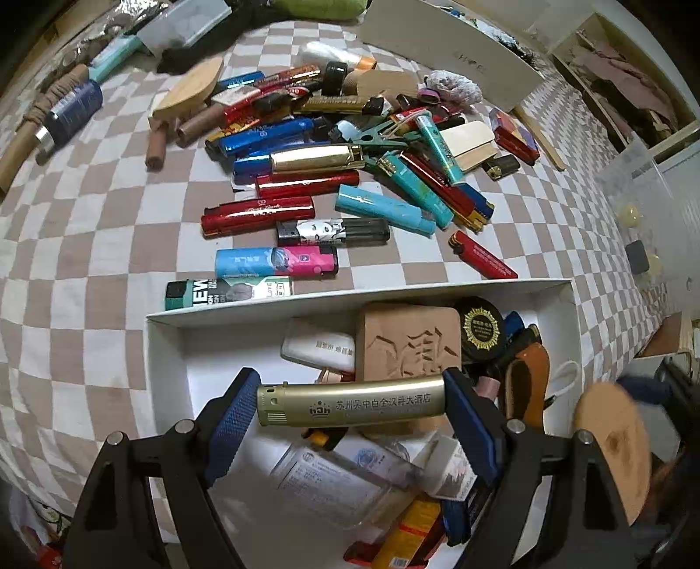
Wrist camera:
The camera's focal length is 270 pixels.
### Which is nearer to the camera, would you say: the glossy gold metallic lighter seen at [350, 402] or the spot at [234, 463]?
The glossy gold metallic lighter seen at [350, 402].

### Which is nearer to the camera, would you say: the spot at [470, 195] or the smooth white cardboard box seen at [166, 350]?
The smooth white cardboard box seen at [166, 350].

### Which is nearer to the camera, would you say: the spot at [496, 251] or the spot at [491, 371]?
The spot at [491, 371].

